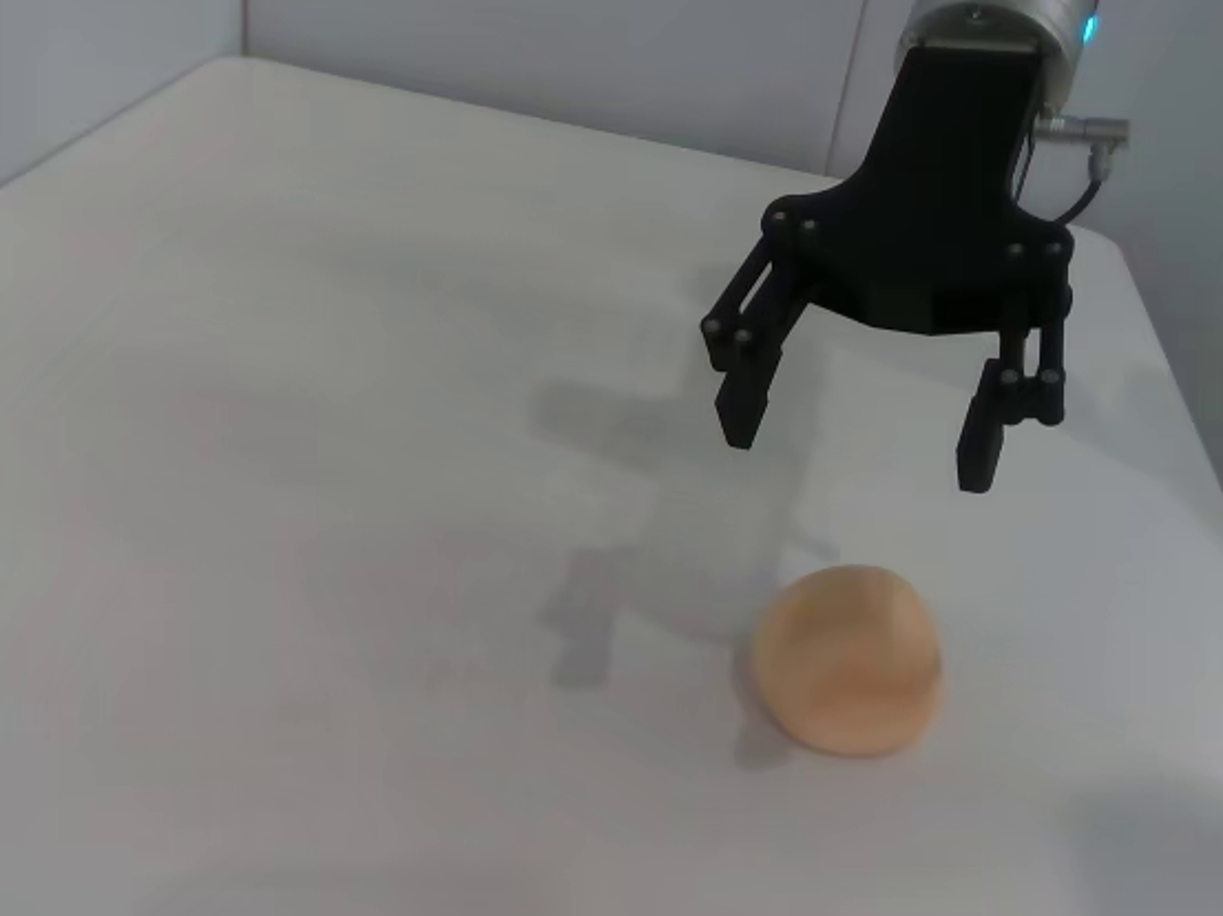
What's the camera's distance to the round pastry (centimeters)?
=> The camera sees the round pastry at a depth of 43.3 centimeters.
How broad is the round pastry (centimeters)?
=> Edge to edge, the round pastry spans 6.4 centimeters.
